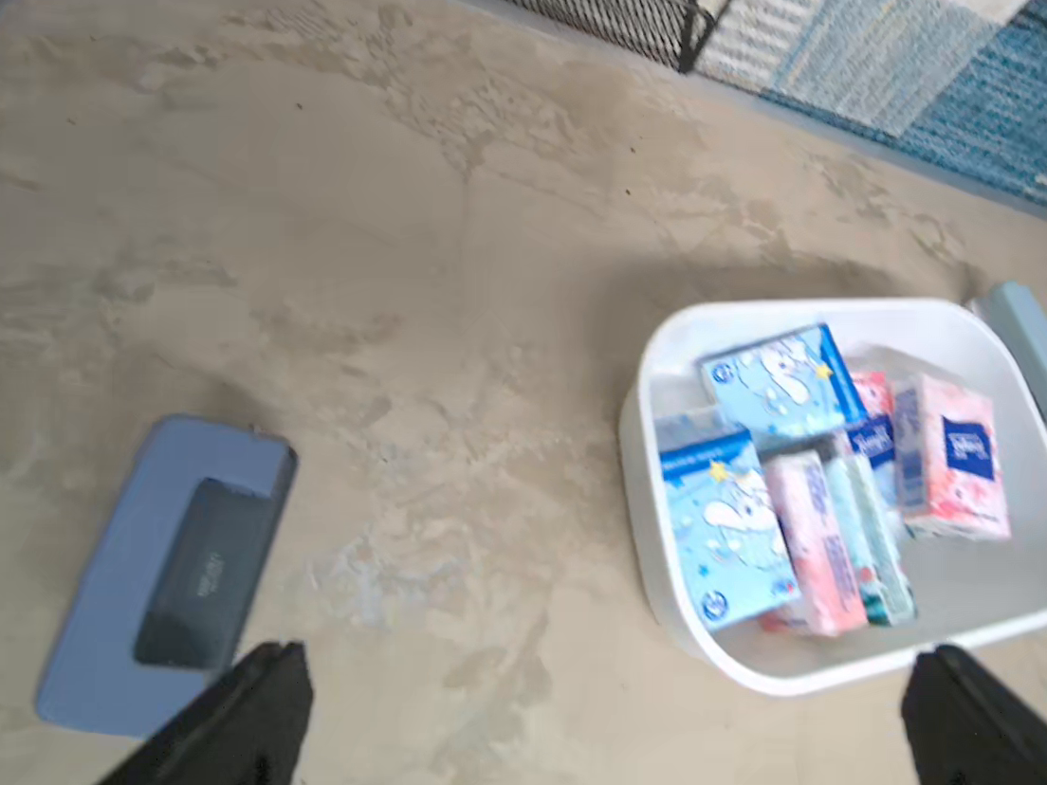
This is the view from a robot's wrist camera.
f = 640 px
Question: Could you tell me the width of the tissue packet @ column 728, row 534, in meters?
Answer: 0.048

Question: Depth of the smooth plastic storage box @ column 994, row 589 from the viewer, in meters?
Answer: 0.338

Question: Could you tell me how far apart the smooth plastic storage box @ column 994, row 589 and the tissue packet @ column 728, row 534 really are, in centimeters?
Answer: 16.9

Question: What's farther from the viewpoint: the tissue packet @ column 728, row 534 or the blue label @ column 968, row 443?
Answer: blue label

